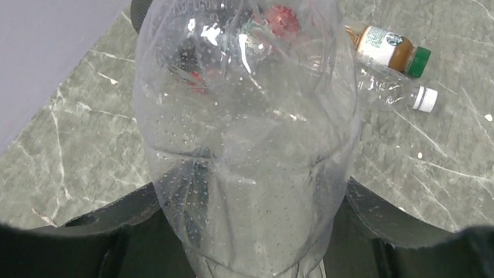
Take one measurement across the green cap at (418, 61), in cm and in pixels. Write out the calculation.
Physical span ≈ 4.1 cm
Endpoints: (413, 77), (424, 48)
Apparent span = √((424 - 413)² + (77 - 48)²) = 31 px
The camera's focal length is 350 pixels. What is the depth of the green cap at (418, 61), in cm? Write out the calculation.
Depth = focal length × physical span / apparent span = 350 × 4.1 / 31 = 46.3 cm
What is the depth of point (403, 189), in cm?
42.8
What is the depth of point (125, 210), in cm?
8.4
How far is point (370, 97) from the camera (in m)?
0.489
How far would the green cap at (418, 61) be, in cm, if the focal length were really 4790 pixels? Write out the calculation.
Depth = focal length × physical span / apparent span = 4790 × 4.1 / 31 = 633.5 cm
